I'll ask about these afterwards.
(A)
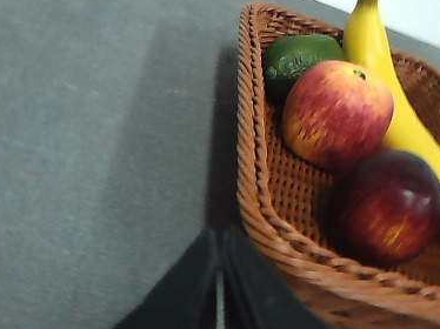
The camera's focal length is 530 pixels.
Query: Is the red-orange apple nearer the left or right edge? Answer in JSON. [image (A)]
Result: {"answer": "right"}
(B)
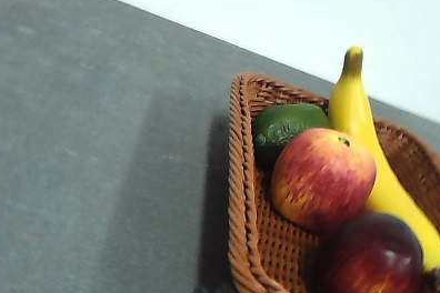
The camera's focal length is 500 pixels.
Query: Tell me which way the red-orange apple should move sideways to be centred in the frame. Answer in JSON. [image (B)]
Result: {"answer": "left"}
